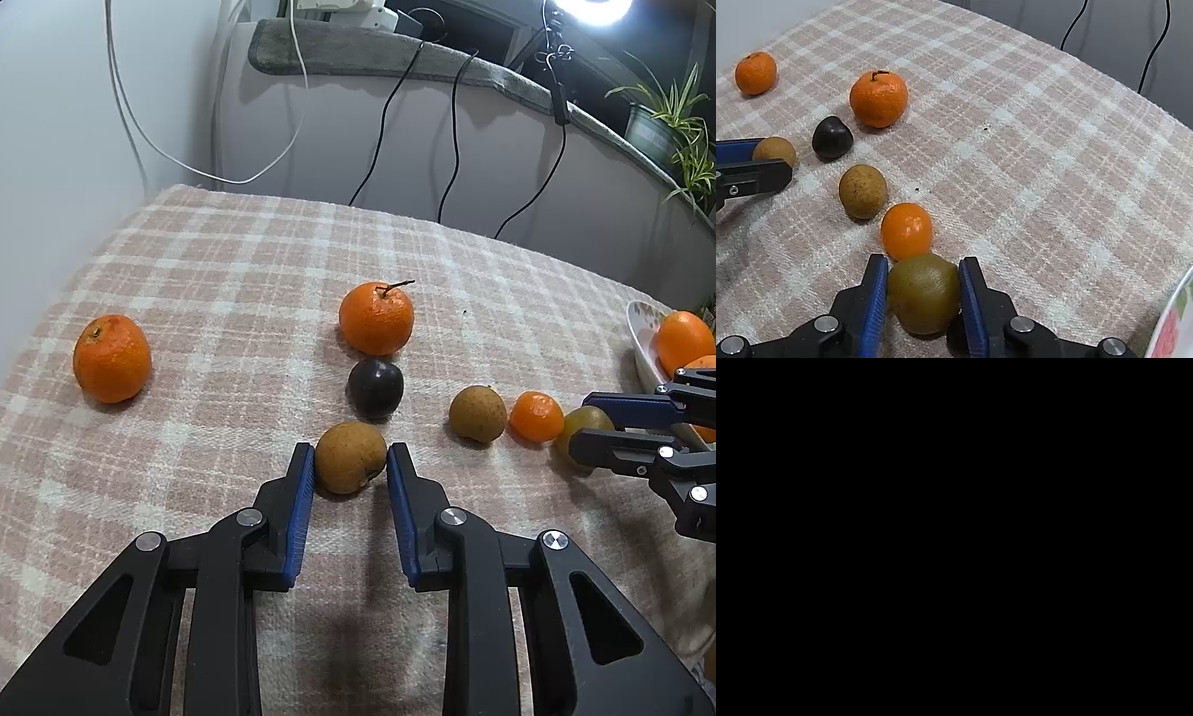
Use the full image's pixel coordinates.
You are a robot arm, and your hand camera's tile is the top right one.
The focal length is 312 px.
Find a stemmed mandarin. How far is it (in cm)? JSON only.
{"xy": [878, 100], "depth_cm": 18.0}
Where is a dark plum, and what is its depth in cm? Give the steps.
Location: (831, 138)
Opposite edges: (816, 154), (846, 124)
Apparent span = sqrt((846 - 816)^2 + (154 - 124)^2) = 42 px
Physical span ≈ 2.6 cm
Distance from the camera = focal length * physical span / apparent span = 312 * 2.6 / 42 = 19.3 cm
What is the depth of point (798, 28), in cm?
29.5
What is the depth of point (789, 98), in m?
0.23
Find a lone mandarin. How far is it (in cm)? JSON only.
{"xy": [756, 72], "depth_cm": 22.0}
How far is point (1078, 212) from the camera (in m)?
0.15
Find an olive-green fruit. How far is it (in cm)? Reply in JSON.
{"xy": [925, 295], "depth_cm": 11.0}
